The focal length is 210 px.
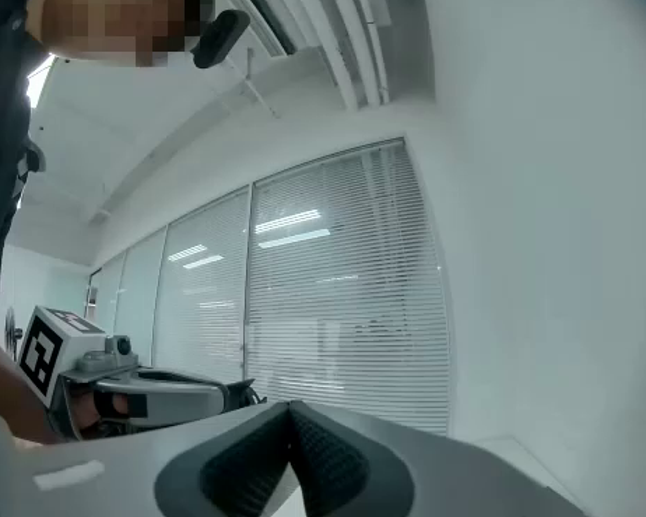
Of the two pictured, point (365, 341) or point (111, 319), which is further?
point (111, 319)

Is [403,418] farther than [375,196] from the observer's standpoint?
No

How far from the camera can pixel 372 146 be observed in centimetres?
136.0

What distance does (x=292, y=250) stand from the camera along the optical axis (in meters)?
1.301

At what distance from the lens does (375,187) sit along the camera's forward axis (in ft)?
4.158

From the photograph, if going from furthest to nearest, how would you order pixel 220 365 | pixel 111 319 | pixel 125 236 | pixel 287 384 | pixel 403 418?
pixel 125 236, pixel 111 319, pixel 220 365, pixel 287 384, pixel 403 418

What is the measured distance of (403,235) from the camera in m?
1.114

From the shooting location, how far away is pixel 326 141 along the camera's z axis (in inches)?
58.79

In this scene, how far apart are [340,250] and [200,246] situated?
47.99 inches

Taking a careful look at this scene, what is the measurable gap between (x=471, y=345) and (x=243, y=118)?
2.722 meters

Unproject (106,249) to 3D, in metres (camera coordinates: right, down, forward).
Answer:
(-3.933, -0.363, 2.772)

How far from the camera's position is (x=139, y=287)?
1898mm

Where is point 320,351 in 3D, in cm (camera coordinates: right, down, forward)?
(-0.3, 48.0, 103.1)

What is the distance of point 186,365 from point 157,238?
1.578 metres

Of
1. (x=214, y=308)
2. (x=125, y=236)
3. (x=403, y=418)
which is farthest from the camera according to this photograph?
(x=125, y=236)

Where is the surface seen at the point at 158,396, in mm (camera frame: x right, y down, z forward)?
(-107, 88, 94)

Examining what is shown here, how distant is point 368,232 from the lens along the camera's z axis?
46.62 inches

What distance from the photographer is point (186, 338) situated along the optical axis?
53.68 inches

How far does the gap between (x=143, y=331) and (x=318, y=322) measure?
1.935 m

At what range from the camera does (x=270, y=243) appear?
1.378 m

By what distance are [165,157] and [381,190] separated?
305.0 centimetres

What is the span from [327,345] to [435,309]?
55.7 cm

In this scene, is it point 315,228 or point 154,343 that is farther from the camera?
point 154,343
